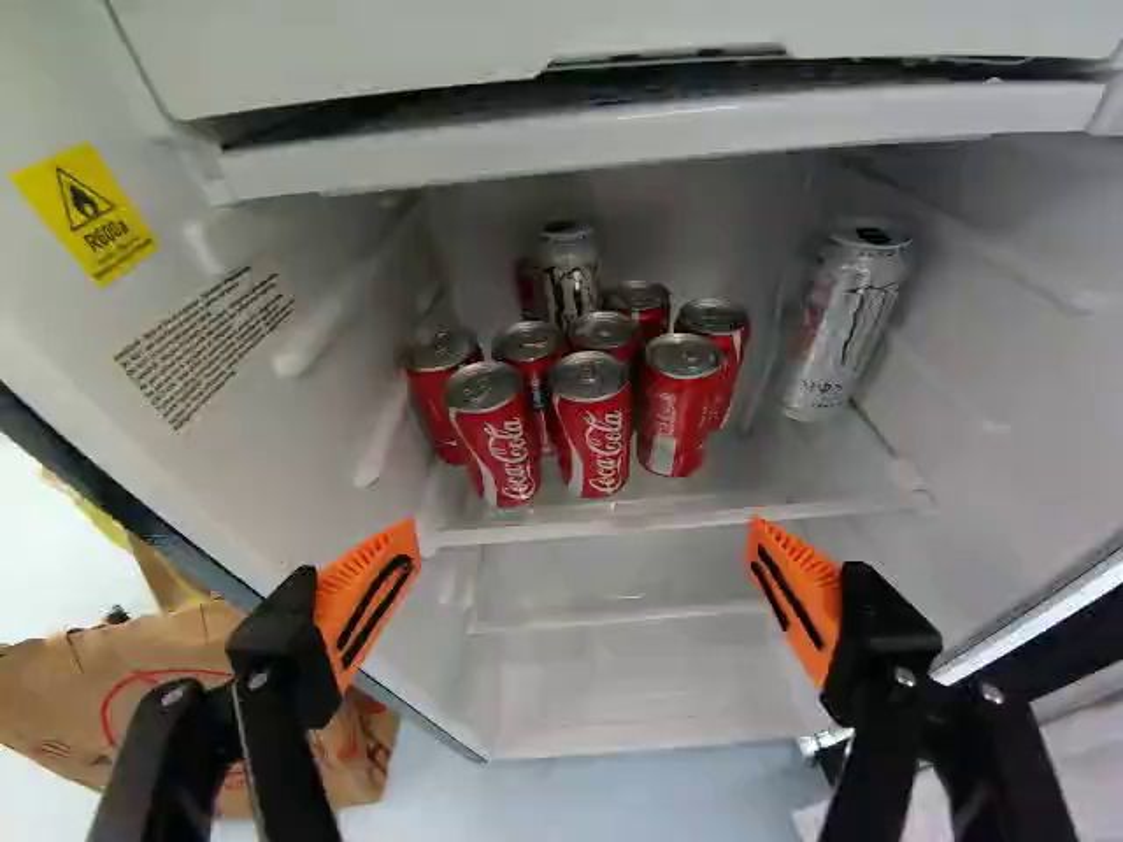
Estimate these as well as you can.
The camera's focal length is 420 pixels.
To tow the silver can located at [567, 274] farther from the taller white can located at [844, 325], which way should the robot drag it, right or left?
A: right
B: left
B
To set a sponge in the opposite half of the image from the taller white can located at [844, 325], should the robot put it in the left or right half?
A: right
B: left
B
